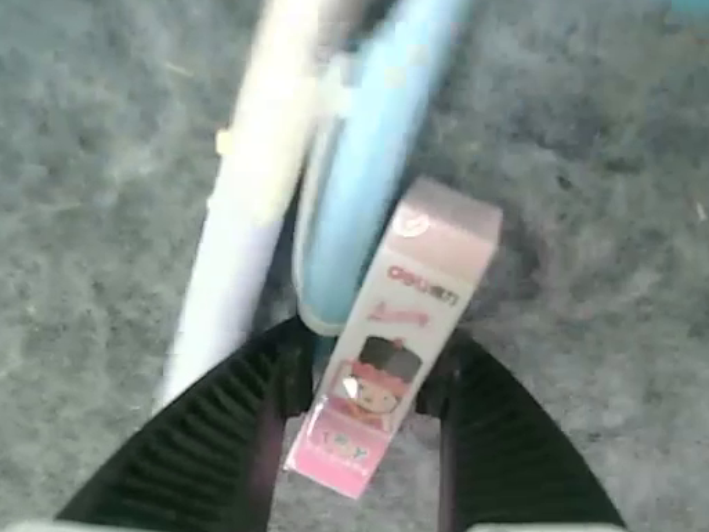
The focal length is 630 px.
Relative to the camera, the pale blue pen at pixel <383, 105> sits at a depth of 93 mm.
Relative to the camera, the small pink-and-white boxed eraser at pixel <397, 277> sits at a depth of 101 mm.
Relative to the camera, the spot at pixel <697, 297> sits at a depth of 119 mm.
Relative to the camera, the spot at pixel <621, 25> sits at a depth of 98 mm.
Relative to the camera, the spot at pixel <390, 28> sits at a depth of 89 mm.
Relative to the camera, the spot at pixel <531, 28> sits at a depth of 99 mm.
